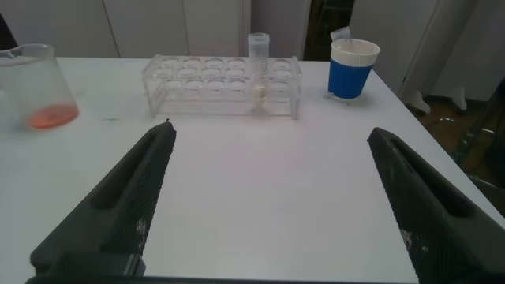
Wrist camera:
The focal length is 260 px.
Need the cup @ column 355, row 52's length. Use inches. No need to be exact. -> 4 inches
Is the breadth of the cup @ column 355, row 52 smaller than 6 inches? (yes/no) -> yes
